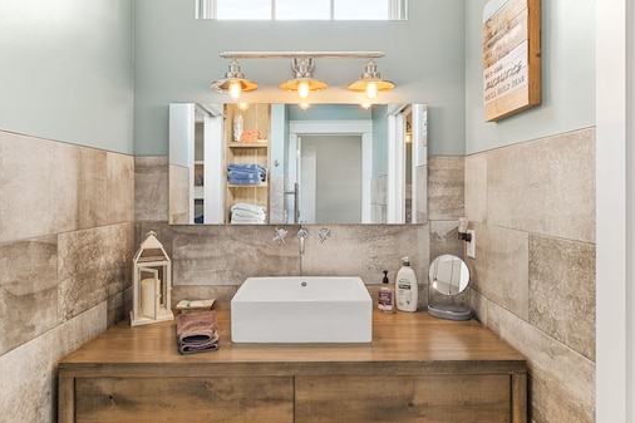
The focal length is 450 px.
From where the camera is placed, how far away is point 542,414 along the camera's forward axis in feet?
4.34

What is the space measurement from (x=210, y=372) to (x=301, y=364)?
279 millimetres

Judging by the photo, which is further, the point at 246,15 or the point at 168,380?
the point at 246,15

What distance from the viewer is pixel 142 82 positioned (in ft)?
6.59

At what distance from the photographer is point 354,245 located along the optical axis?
2.05 metres

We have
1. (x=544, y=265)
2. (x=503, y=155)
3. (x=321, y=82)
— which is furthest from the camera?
(x=321, y=82)

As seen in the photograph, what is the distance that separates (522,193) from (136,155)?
1.58m

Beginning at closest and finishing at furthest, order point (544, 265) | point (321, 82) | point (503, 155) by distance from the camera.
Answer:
point (544, 265), point (503, 155), point (321, 82)

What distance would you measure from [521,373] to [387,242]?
0.80 meters

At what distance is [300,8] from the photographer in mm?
2163

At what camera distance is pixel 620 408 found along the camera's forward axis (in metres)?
0.99

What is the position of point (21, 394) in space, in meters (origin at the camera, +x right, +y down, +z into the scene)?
(-0.78, 0.49, 1.20)

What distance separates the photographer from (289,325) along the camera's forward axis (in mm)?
1527

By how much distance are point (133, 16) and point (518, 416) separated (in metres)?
2.15

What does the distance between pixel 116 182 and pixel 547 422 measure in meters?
1.71

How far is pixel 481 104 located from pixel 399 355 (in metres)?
1.06

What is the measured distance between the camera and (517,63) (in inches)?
56.2

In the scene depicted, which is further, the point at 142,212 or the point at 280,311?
the point at 142,212

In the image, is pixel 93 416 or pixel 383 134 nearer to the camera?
pixel 93 416

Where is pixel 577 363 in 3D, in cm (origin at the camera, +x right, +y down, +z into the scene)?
(66, 38, 115)

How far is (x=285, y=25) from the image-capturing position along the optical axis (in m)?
2.02

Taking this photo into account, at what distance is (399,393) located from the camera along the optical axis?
139 centimetres

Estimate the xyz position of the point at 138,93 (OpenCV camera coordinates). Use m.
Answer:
(-0.80, -0.53, 2.01)
